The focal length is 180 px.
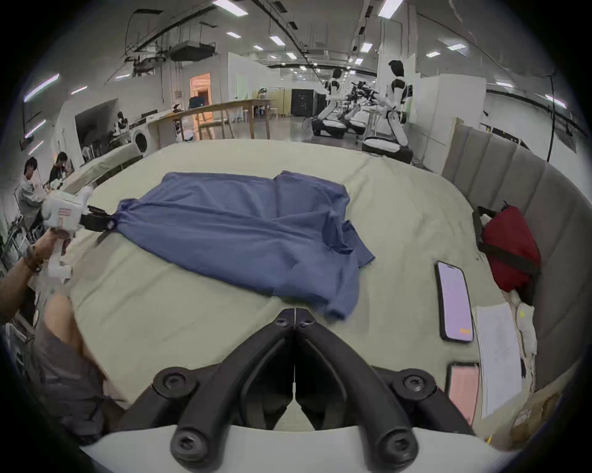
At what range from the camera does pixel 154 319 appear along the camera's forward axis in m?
0.176

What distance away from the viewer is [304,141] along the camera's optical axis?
2927 millimetres

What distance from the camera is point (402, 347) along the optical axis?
0.554 feet

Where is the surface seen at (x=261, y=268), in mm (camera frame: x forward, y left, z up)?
(252, 50, -47)

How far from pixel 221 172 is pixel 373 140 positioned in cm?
217.6

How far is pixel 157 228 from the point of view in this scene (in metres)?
0.308

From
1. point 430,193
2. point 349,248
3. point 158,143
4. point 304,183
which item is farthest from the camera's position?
point 158,143

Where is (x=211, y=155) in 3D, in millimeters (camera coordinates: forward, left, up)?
(712, 400, 383)

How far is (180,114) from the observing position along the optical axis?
147.0 cm

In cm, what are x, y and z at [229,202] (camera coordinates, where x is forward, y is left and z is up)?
(38.3, 15.4, 8.0)

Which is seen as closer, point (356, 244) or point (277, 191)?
point (356, 244)

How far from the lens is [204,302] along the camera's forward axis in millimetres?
209

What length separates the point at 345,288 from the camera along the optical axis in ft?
0.752

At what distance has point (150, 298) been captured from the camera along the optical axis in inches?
7.77

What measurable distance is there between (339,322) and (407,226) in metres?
0.289

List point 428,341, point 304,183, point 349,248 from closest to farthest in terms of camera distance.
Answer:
point 428,341, point 349,248, point 304,183

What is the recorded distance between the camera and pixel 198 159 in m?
0.686

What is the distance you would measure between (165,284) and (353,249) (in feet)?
1.029

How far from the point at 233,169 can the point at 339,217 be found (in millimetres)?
434

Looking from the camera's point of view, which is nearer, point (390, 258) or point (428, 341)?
point (428, 341)

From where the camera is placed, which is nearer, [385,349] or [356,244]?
[385,349]

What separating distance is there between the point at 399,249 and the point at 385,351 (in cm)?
20.0

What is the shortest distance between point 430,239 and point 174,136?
11.166ft
